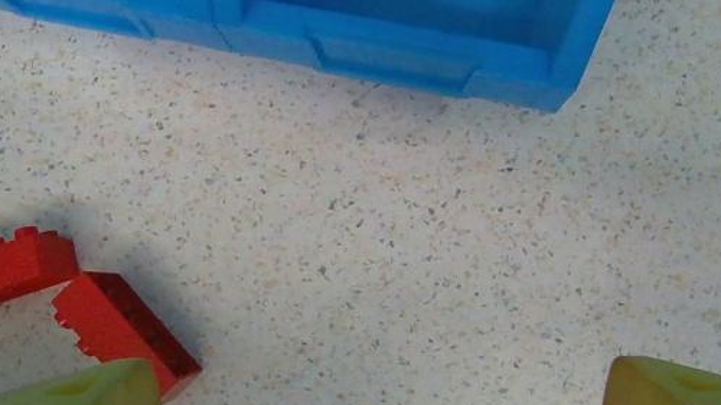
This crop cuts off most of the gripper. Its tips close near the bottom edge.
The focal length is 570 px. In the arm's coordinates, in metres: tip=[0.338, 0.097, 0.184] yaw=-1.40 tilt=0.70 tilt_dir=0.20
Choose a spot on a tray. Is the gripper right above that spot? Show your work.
Tray: at (385, 56)
Spot straight below the gripper: (389, 340)
Gap right in the image ≈ -0.001 m
Gap up in the image ≈ 0.119 m
Image right, in the arm's axes = (cos(yaw), sin(yaw)) = (cos(-1.40), sin(-1.40)) = (0.170, -0.985)
Image up, in the arm's axes = (-sin(yaw), cos(yaw)) = (0.985, 0.170)
Move = gap right × image right + gap up × image up = -0.001 × (0.170, -0.985) + 0.119 × (0.985, 0.170) = (0.117, 0.021) m
New position = tip + move = (0.338, 0.097) + (0.117, 0.021) = (0.455, 0.118) m
Length of the move = √(0.117² + 0.021²) = 0.119 m
Lined up (within 0.02 m)? 0.119 ≥ 0.02, so no
